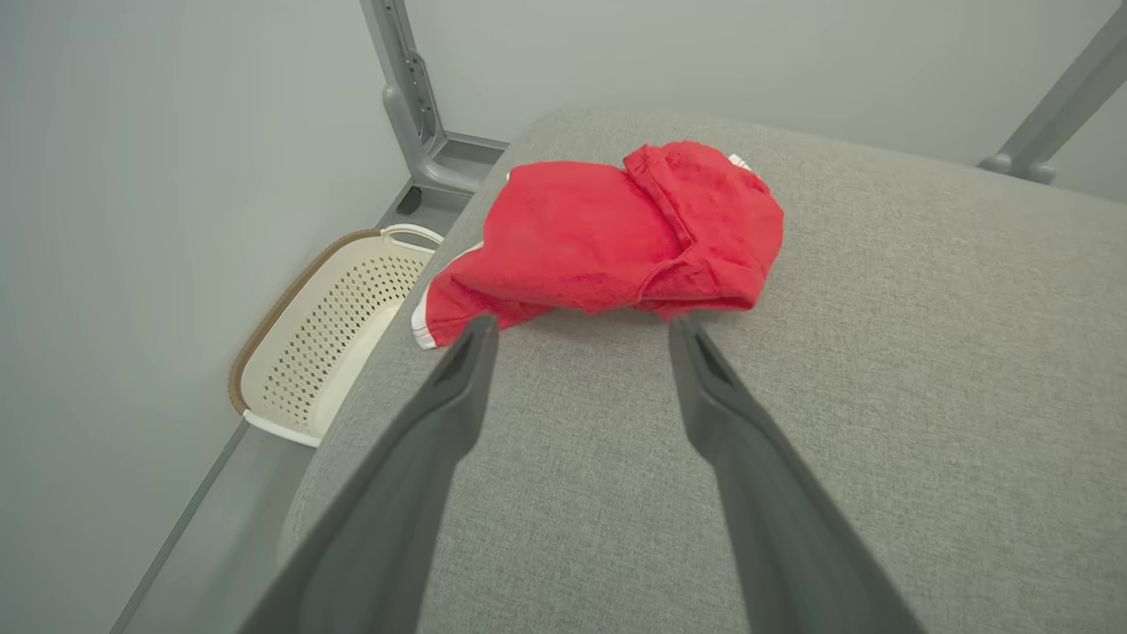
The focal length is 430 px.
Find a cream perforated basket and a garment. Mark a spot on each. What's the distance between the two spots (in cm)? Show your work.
Cream perforated basket: pixel (306, 350), depth: about 60.2 cm
Garment: pixel (651, 236), depth: about 25.7 cm
Offset across the image: about 42.8 cm
Depth offset = 60.2 - 25.7 = 34.5 cm
Distance = sqrt(offset across the image^2 + depth offset^2) = sqrt(42.8^2 + 34.5^2) = 55.0 cm
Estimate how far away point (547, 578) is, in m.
0.214
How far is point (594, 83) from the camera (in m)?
0.738
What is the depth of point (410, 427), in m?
0.071
